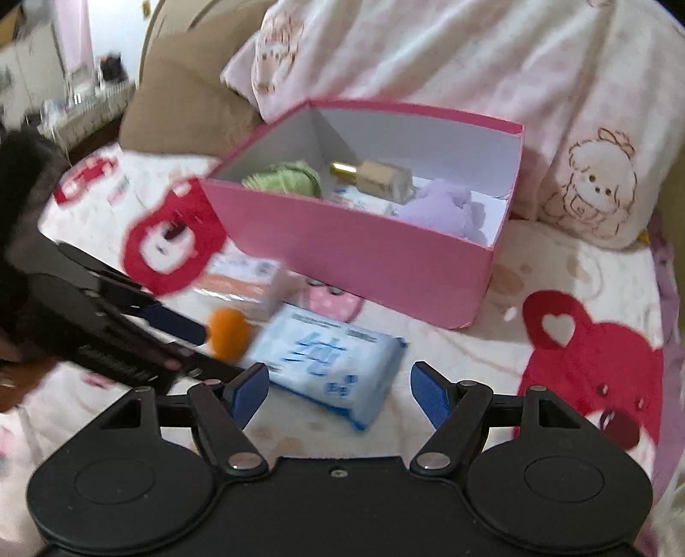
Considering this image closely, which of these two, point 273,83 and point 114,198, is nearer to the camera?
point 273,83

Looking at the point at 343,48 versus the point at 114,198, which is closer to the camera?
the point at 343,48

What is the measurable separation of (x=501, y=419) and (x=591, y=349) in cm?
24.1

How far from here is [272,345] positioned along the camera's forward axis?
276 mm

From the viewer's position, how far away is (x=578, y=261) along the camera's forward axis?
28.0 cm

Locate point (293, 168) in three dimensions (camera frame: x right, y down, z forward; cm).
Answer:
(-5.0, -15.1, 33.3)

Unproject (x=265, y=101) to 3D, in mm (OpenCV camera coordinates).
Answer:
(-102, -285, 375)

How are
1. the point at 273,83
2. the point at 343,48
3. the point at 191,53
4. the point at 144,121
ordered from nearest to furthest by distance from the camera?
the point at 343,48, the point at 273,83, the point at 191,53, the point at 144,121

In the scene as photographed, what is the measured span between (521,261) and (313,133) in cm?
29.6

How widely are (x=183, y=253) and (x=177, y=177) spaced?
218 millimetres

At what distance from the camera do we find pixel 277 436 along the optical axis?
0.826 feet

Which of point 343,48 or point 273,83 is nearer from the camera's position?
point 343,48

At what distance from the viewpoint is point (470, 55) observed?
0.236 m

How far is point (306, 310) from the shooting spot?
0.292 m

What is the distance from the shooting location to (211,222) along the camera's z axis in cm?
40.5

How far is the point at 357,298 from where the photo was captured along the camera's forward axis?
0.981 ft

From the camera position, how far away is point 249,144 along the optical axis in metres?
0.302

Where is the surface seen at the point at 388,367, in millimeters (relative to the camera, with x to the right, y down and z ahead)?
(43, 54, 256)

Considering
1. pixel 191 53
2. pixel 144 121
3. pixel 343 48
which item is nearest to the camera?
pixel 343 48

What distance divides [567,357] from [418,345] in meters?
0.145

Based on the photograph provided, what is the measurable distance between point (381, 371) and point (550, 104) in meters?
0.322

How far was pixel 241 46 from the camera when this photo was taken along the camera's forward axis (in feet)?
1.220

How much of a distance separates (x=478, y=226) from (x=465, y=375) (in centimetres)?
17.0
